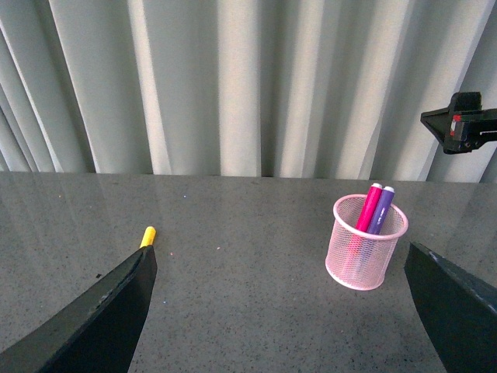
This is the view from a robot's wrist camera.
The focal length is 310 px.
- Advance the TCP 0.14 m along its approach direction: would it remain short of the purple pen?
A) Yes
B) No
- A) Yes
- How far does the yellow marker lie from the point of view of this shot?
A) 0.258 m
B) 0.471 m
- B) 0.471 m
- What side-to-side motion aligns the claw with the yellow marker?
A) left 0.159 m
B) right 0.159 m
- A) left 0.159 m
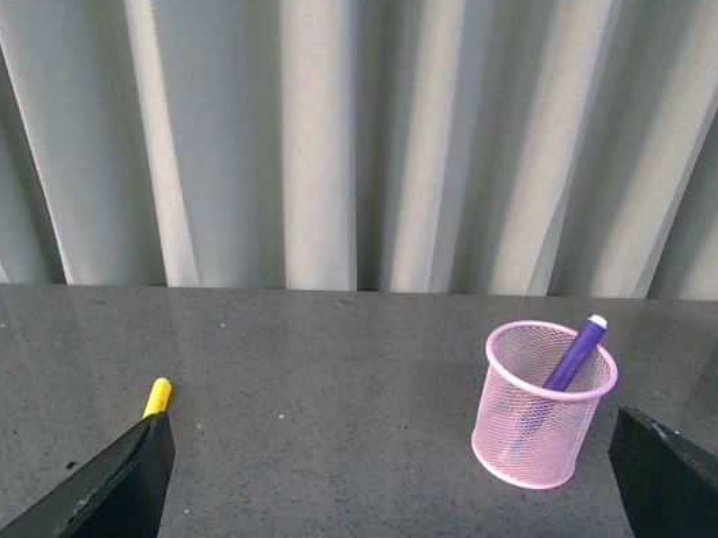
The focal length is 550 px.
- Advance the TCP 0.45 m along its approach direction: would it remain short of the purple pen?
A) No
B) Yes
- A) No
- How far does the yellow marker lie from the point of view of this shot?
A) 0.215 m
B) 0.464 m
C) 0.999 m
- B) 0.464 m
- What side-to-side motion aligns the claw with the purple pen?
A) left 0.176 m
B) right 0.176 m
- B) right 0.176 m
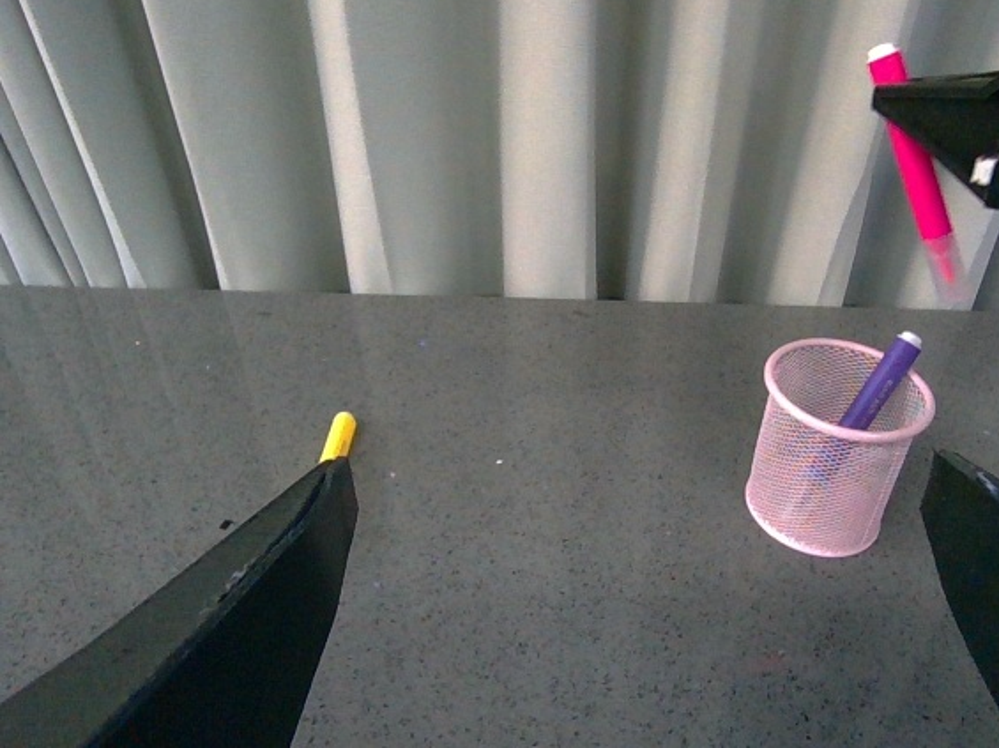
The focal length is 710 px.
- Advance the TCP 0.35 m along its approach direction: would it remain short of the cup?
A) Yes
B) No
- B) No
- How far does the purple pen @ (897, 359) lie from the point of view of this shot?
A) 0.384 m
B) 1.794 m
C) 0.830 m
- A) 0.384 m
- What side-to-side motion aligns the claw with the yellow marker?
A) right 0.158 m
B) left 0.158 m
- B) left 0.158 m
